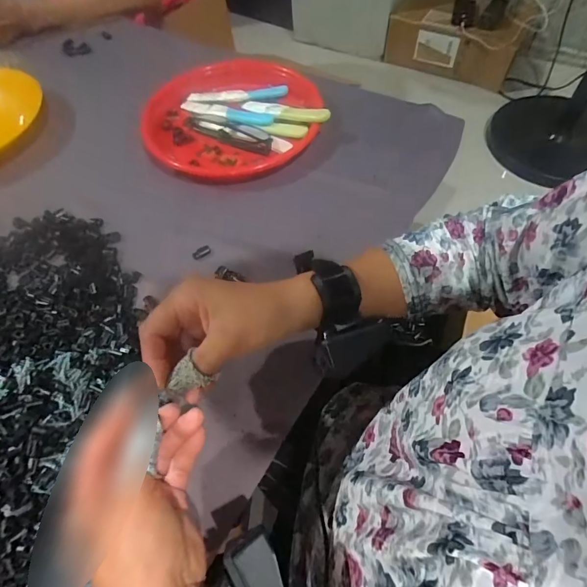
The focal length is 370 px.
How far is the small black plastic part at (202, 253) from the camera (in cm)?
44.3
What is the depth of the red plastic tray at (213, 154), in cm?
55.2
